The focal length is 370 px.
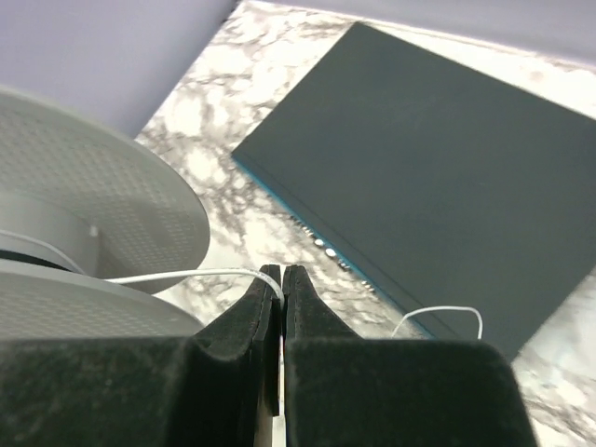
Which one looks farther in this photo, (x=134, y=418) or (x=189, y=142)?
(x=189, y=142)

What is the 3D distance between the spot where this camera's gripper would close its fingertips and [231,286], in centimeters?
39.3

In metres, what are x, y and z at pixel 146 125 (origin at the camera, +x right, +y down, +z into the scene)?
(-0.311, -0.203, 0.736)

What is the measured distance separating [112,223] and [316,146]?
1.176 feet

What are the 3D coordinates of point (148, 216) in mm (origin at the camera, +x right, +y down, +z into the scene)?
(-77, -5, 185)

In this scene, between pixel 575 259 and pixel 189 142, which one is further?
pixel 189 142

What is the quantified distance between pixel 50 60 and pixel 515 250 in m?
0.747

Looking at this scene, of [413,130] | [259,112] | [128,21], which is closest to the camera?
[413,130]

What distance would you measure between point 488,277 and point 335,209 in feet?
0.615

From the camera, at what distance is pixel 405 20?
579mm

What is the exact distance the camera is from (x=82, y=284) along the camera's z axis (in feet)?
0.399

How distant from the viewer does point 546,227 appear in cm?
36.2

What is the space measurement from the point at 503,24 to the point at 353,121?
0.783 feet

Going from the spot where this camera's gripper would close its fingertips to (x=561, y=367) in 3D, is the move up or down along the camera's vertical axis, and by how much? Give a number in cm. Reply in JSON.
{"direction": "down", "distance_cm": 11.9}

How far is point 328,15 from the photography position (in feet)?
2.151

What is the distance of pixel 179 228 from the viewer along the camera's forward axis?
197mm

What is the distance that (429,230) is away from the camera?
0.405m

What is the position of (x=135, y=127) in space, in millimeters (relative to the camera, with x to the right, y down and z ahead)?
(-348, -208, 767)

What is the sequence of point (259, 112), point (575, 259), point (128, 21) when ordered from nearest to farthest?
point (575, 259) → point (259, 112) → point (128, 21)

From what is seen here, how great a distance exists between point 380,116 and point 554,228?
0.241m

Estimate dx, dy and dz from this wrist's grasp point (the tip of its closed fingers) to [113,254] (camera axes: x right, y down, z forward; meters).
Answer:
(-0.098, -0.003, 0.052)

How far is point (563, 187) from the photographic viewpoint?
1.212ft

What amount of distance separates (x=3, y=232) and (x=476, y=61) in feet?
1.861

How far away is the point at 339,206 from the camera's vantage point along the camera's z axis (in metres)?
0.458

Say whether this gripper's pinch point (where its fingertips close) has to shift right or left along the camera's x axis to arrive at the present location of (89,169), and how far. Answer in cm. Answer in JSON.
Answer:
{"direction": "left", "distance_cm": 8.4}

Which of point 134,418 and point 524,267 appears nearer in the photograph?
point 134,418

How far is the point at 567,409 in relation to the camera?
340 mm
